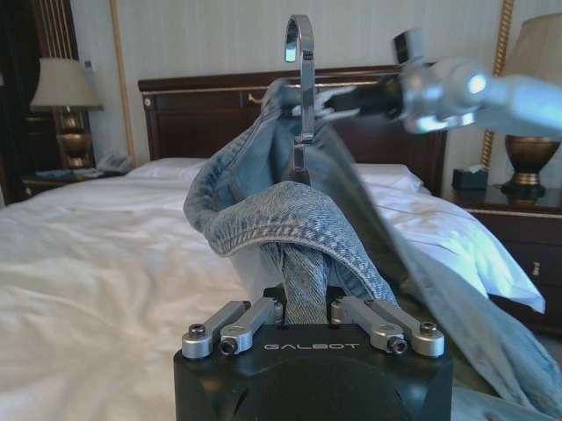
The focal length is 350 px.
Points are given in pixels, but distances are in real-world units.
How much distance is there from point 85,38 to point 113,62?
0.286 m

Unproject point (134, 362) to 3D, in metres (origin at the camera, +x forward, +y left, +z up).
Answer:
(0.495, 0.207, -0.212)

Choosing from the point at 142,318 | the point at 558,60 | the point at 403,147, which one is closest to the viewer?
the point at 142,318

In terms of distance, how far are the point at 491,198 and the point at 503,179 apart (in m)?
0.451

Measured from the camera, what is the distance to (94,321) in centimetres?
59.4

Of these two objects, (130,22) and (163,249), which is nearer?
(163,249)

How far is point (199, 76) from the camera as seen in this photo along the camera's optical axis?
2.165m

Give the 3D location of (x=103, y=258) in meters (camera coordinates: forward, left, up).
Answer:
(0.824, 0.418, -0.103)

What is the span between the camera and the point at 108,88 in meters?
2.492

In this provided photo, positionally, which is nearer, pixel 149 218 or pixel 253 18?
pixel 149 218

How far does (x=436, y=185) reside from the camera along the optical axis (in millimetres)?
1893

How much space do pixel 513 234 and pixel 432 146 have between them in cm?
67.9

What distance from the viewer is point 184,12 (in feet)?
7.093

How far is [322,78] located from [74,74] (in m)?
1.600

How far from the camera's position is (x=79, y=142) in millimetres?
2404

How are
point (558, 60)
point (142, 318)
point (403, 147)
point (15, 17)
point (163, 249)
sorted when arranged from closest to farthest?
point (142, 318) < point (163, 249) < point (558, 60) < point (403, 147) < point (15, 17)

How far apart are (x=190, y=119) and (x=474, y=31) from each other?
5.574 feet

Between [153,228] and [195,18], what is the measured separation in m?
1.679

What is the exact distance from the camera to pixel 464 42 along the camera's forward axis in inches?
68.50

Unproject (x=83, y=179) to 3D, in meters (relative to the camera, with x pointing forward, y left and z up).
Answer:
(2.130, 1.201, 0.222)

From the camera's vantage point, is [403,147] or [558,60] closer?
[558,60]

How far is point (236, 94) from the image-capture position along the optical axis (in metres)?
2.129

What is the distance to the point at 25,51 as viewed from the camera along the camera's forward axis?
3155mm
